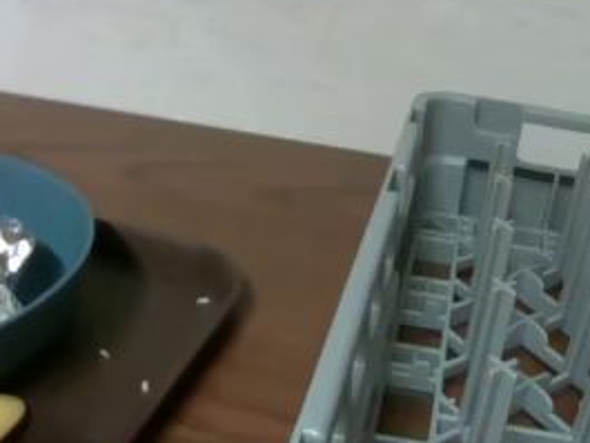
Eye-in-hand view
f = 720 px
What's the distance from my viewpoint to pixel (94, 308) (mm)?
~406 mm
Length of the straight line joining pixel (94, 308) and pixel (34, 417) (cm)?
~8.1 cm
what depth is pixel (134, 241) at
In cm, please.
~46.4 cm
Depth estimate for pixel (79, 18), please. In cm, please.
~62.4 cm
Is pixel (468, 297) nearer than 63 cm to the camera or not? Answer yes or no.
Yes
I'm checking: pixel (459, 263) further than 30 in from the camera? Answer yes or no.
No
